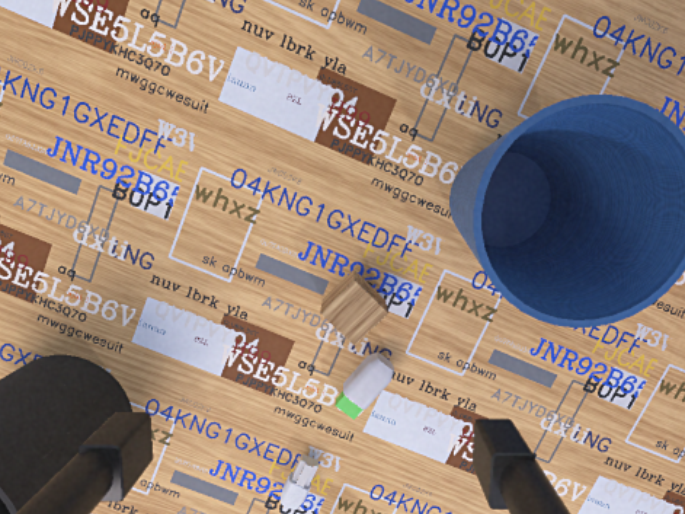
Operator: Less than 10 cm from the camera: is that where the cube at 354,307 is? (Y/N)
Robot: N.
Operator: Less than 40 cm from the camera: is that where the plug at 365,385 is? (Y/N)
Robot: Y.
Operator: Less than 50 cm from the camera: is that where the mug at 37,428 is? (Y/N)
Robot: Y.
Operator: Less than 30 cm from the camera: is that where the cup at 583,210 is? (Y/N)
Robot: Y.
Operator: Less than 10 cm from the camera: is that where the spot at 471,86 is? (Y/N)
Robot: N.
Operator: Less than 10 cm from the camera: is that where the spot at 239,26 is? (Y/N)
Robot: N.
